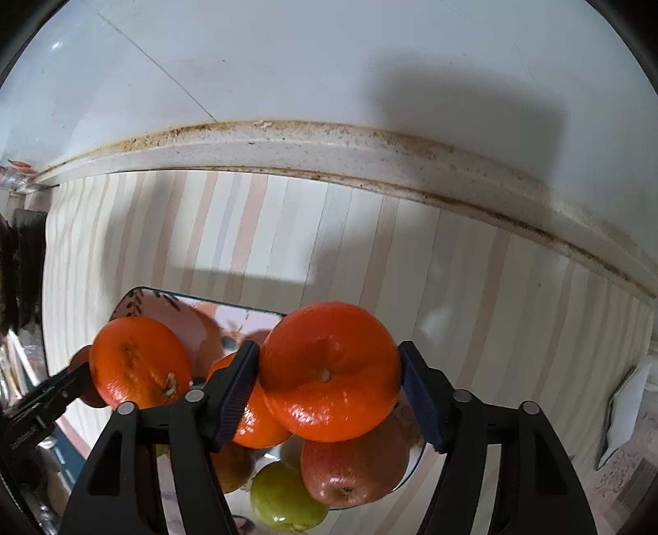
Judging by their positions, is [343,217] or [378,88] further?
[343,217]

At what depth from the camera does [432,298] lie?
0.155m

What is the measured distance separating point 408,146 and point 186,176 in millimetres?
177

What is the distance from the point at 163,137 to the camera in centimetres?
13.9

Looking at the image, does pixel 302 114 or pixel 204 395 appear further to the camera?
pixel 302 114

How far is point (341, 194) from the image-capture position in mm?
163

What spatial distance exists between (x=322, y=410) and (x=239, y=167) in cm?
17.5

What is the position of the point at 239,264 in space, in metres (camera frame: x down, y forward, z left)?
(-0.010, 0.174, 0.062)

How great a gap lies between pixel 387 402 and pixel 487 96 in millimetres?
125

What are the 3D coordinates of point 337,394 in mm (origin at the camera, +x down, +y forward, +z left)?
(40, 83, -3)

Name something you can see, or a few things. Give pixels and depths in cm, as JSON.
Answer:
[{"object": "mandarin", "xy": [329, 370], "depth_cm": 8.5}]

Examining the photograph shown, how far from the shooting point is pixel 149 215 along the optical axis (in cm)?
18.8

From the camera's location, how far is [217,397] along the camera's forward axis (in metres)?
0.068

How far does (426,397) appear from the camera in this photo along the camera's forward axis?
7.1 centimetres

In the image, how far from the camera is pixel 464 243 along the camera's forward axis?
0.498 ft

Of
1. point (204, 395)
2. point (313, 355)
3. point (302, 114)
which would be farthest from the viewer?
point (302, 114)

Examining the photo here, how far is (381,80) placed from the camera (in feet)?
0.249

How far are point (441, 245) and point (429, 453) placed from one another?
159 mm
